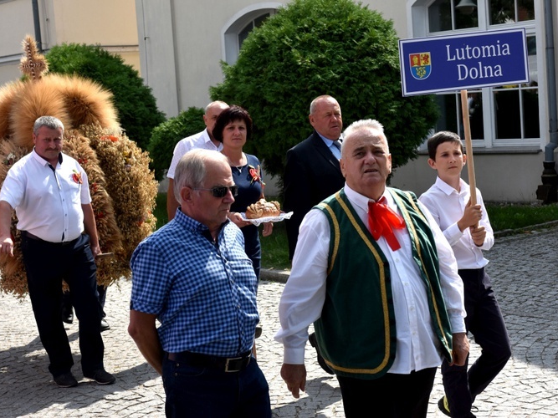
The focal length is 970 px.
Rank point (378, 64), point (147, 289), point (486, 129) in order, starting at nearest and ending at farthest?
point (147, 289), point (378, 64), point (486, 129)

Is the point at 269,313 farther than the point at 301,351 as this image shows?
Yes

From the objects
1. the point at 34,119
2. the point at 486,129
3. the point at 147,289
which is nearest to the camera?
the point at 147,289

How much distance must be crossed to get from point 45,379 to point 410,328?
423 centimetres

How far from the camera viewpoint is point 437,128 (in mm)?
17399

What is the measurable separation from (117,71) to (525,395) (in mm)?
15634

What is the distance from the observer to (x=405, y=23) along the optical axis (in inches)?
678

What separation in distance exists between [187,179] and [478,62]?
2564 mm

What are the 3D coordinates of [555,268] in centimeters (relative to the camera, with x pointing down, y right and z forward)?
(62, 287, 1009)

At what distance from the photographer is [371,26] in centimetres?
1377

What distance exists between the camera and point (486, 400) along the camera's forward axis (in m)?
5.97

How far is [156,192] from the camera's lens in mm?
8661

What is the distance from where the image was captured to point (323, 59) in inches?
525

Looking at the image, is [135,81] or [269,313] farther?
[135,81]

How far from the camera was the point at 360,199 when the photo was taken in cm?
406

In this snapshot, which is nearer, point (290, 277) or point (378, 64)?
point (290, 277)

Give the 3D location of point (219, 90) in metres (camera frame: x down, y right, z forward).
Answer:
(-1.80, -0.90, 14.70)

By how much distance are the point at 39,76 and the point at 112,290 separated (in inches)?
137

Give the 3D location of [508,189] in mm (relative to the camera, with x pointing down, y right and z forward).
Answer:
(-324, 3774, 15965)

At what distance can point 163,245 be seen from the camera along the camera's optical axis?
3.90 meters

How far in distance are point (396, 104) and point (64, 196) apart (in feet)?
23.1

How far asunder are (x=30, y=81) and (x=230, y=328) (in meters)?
4.85

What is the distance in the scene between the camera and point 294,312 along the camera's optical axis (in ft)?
13.1
